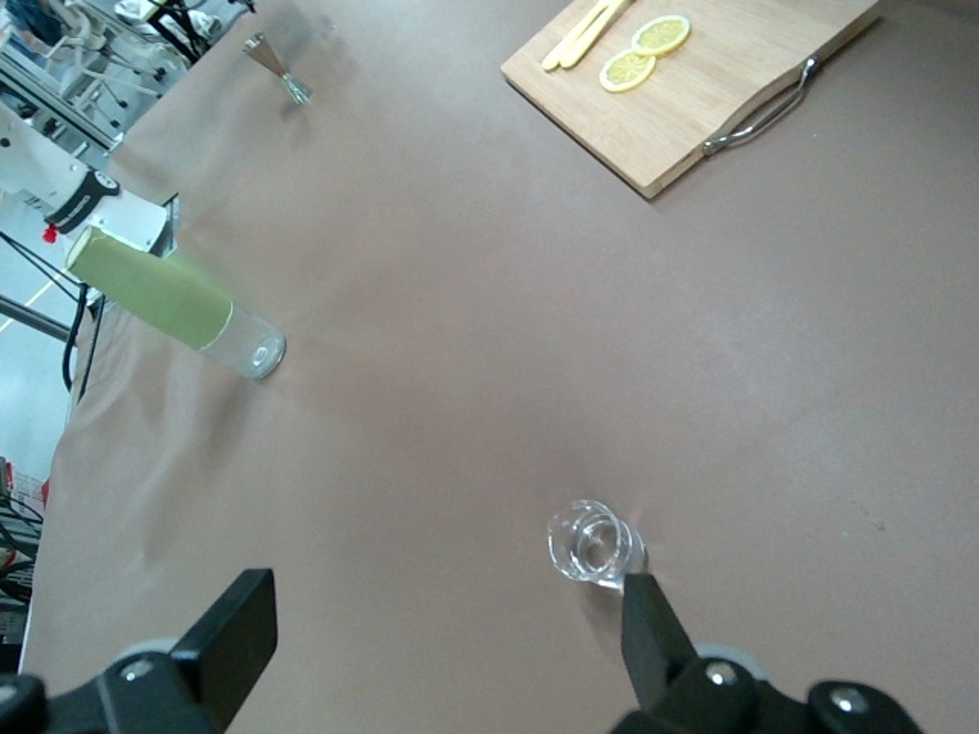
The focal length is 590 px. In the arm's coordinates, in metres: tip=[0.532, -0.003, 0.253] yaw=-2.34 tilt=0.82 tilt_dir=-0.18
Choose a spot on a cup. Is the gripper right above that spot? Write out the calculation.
Cup: at (597, 549)
Going straight down, the gripper lands at: (690, 652)
Offset right in the picture ≈ -0.053 m
Offset up in the picture ≈ 0.069 m
Picture right, in the arm's axes = (cos(yaw), sin(yaw)) = (cos(-2.34), sin(-2.34)) = (-0.696, -0.718)
Picture up, in the arm's axes = (-sin(yaw), cos(yaw)) = (0.718, -0.696)
Move = offset right · picture right + offset up · picture up = -0.053 · (-0.696, -0.718) + 0.069 · (0.718, -0.696) = (0.086, -0.010) m
New position = tip + move = (0.532, -0.003) + (0.086, -0.010) = (0.618, -0.013) m
Distance to move = √(0.086² + (-0.010)²) = 0.087 m
Lined up (within 0.02 m)? 0.087 ≥ 0.02, so no
